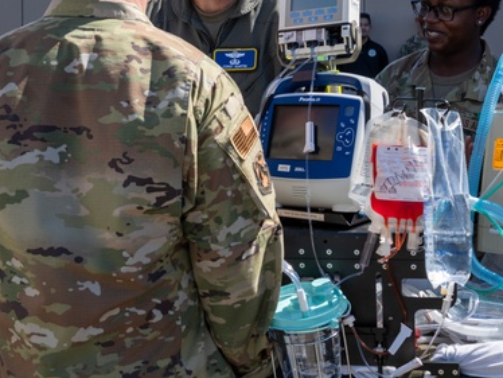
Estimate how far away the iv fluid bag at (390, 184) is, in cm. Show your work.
Opposite edges: (405, 113), (378, 253)
Real span ≈ 30.8 cm
Span in the image = √((405 - 378)² + (253 - 113)²) = 143 px
Focal length ≈ 1130 px
Depth = focal length · real span / span in the image = 1130 · 30.8 / 143 = 243.4 cm
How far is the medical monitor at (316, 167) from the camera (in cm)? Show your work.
Opposite edges: (317, 92), (316, 210)
Real span ≈ 26.5 cm
Span in the image = √((317 - 316)² + (210 - 92)²) = 118 px
Depth = focal length · real span / span in the image = 1130 · 26.5 / 118 = 253.8 cm
